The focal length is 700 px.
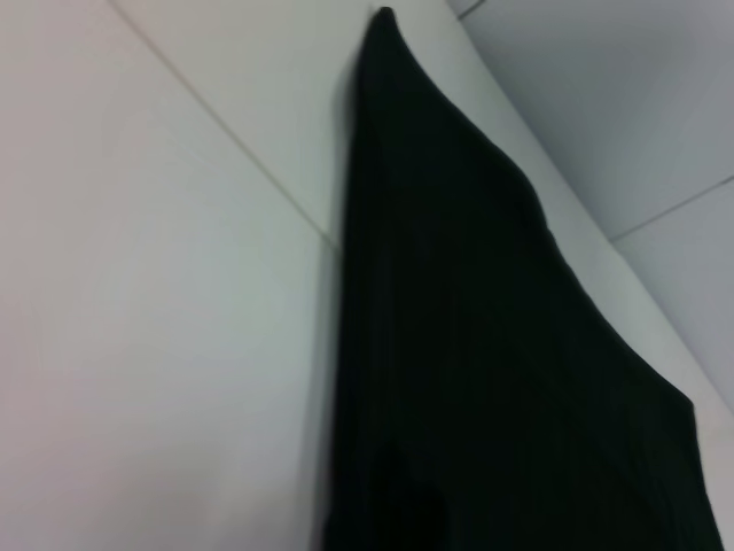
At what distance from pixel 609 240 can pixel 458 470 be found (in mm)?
745

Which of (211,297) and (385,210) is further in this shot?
(385,210)

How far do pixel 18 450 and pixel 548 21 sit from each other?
0.812 m

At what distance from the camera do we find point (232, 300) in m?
0.236

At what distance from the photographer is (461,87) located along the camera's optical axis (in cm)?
67.6

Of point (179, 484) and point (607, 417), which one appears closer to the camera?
point (179, 484)

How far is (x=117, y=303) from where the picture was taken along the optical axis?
0.195 metres

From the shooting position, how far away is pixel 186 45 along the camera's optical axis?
11.48 inches

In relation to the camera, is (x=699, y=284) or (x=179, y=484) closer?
(x=179, y=484)

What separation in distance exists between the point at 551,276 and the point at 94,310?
42.4cm

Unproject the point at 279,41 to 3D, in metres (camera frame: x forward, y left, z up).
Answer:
(0.372, 0.042, 0.126)

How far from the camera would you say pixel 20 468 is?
5.93 inches

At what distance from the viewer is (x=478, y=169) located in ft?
1.723

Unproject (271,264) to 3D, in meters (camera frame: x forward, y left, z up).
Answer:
(0.265, 0.033, 0.006)

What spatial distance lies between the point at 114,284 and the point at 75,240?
0.051 ft

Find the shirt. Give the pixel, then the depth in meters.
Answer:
[493,344], 0.396 meters

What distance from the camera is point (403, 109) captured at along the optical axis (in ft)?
1.498

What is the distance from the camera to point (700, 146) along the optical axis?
2.907 feet
